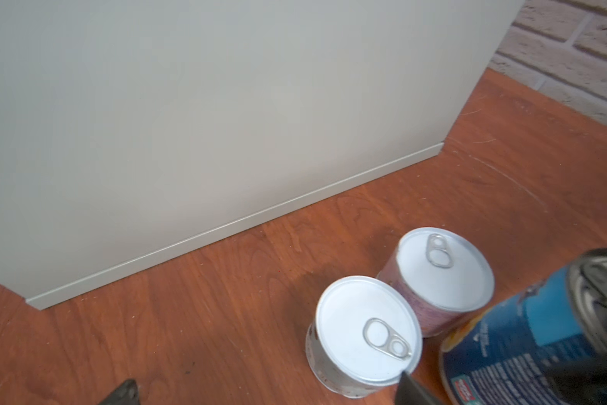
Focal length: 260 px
Operator: If the gripper were to line up with the blue can seen at 566,322, would it shift left or right?
Robot: It's right for the blue can seen at 566,322.
Operator: How far apart sideways are the gripper tips and the white-lidded can seen at 364,336, and in what direction in cm?
Robot: Close to 7.1 centimetres right.
Operator: How far ahead of the fingertips is the white-lidded can seen at 364,336, measured along the gripper's pointing direction in cm?
Robot: I'd say 7.7 centimetres.
Operator: The gripper must shift which way to line up with the pink can seen at 438,269, left or right?
Robot: Confirmed: right.
